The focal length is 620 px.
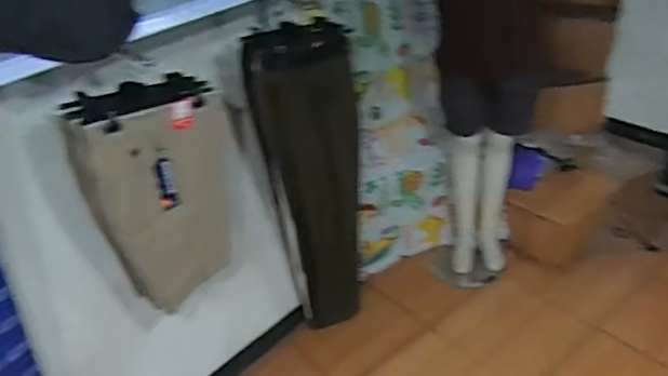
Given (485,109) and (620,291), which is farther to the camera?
(620,291)

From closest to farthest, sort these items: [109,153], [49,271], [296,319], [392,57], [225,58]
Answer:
[109,153], [49,271], [225,58], [296,319], [392,57]

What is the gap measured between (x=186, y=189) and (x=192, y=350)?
0.610 m

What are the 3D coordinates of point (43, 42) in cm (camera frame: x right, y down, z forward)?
(-65.1, -32.6, 139.6)

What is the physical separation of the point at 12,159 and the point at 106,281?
42.7 cm

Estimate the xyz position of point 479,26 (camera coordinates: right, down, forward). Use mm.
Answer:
(449, -499, 1920)

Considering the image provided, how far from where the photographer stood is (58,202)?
1.608m

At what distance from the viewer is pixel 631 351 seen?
6.298ft

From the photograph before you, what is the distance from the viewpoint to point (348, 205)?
76.12 inches

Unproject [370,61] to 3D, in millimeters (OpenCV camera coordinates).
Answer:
(138, -484, 2372)

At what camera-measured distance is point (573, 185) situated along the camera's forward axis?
2.335 m

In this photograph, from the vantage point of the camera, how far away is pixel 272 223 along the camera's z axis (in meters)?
2.038

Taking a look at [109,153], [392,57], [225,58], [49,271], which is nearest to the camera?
[109,153]

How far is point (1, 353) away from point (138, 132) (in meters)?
0.592

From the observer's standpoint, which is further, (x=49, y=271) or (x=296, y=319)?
(x=296, y=319)

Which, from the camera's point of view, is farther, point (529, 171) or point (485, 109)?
point (529, 171)

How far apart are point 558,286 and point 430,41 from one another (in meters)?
1.050

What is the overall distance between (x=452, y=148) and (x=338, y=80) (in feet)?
2.107

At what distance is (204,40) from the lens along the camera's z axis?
1.890 metres

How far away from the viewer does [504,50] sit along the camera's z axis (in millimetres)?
1964

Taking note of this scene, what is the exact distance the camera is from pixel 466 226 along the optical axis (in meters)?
2.371

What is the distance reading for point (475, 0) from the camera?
1.886 meters

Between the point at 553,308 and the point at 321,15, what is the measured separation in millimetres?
1401
